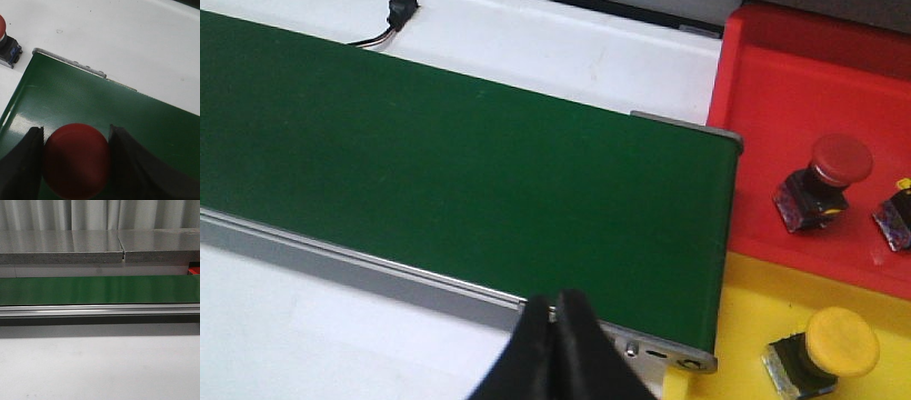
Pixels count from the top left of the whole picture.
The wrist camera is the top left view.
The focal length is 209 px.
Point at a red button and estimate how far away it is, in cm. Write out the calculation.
Pixel: (77, 160)
Opposite edges: (42, 162), (110, 162)
Size in the image = 110 - 42 = 68 px
True size ≈ 3.7 cm
Distance = focal length · true size / size in the image = 209 · 3.7 / 68 = 11.4 cm
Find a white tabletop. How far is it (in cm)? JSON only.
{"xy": [139, 42], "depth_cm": 29.8}
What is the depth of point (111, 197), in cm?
15.1
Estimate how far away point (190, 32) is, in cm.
30.5
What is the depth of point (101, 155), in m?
0.113
